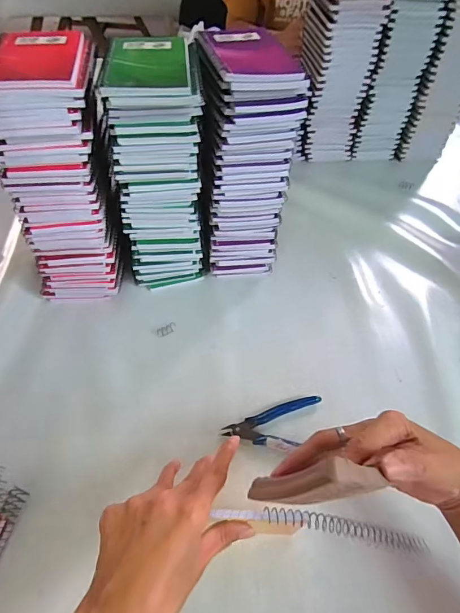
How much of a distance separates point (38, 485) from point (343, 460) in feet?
1.03

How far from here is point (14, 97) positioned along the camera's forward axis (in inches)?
14.08

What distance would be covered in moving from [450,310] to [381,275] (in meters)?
0.11

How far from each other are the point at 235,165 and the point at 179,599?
40.6 centimetres

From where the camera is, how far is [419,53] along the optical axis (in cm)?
68.2

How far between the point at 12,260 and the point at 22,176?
0.21 meters

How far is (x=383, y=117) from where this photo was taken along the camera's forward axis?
0.76m

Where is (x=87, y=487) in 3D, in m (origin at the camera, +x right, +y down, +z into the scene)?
(-0.143, 0.182, 0.397)

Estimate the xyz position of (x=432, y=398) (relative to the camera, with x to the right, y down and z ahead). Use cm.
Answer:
(24.2, 11.1, 47.5)

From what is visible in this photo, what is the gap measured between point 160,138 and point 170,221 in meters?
0.11

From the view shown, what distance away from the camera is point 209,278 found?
590 mm

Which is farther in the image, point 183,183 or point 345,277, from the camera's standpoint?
point 345,277

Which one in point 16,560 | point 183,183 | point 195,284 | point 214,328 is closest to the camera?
point 16,560

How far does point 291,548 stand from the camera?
36.9 centimetres

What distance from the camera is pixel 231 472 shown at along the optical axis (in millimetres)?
409

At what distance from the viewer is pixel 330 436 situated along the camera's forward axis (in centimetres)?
32.3

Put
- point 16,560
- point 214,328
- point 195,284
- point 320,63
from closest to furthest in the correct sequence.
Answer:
point 16,560
point 214,328
point 195,284
point 320,63

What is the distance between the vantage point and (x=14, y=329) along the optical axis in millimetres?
508

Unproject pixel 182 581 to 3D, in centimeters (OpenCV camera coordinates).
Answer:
(-3.2, 18.3, 26.3)

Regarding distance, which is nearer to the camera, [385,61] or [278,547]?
[278,547]

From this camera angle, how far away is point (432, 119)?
0.77 m

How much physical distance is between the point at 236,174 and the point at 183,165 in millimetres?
66
